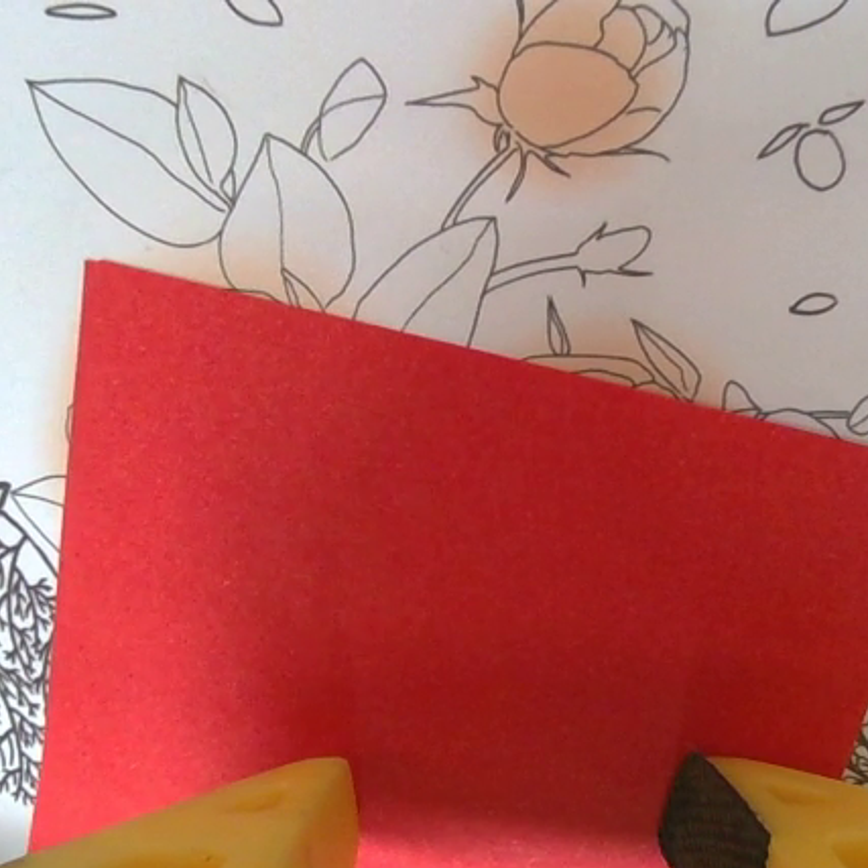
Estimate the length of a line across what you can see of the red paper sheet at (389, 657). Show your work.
Actual span ~ 9.4 cm
Endpoints: (64, 579), (841, 767)
Apparent span = sqrt((841 - 64)**2 + (767 - 579)**2) = 799 px
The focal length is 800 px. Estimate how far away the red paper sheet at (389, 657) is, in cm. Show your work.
Depth = focal length * actual span / apparent span = 800 * 9.4 / 799 = 9.4 cm
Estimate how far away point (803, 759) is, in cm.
8.8
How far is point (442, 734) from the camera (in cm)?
9.2
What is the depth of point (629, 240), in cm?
8.0
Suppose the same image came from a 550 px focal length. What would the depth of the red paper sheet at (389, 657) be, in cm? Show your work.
Depth = focal length * actual span / apparent span = 550 * 9.4 / 799 = 6.5 cm
